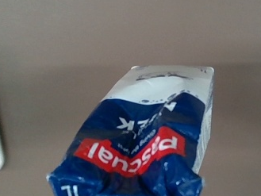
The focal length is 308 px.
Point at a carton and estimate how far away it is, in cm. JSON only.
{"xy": [138, 151], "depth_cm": 13.0}
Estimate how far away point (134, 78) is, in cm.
21.4
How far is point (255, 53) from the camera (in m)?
0.458
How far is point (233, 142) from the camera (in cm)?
50.9
